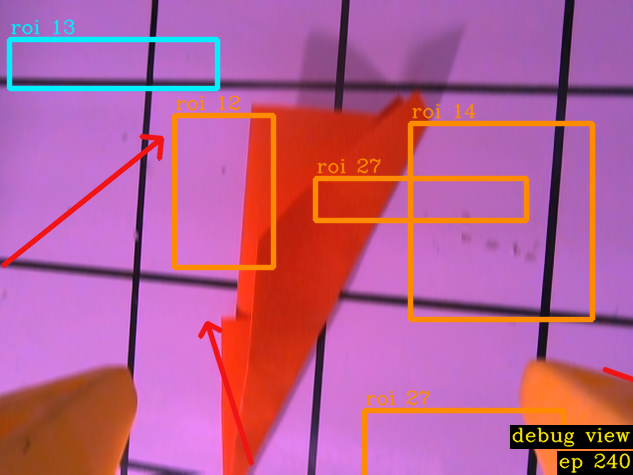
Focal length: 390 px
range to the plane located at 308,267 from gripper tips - 8.2 cm
